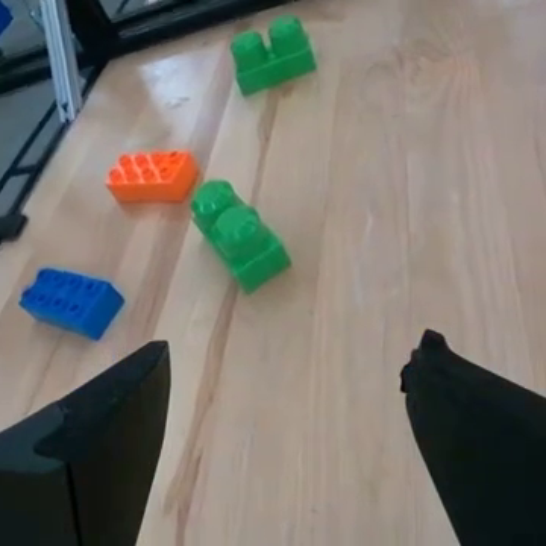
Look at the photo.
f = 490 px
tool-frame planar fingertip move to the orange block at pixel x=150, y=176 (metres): left: 0.07 / up: 0.00
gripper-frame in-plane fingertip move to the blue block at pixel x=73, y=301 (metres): left: 0.11 / down: 0.06
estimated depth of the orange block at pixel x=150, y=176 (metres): 0.34
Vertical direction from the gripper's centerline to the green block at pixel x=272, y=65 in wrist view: up
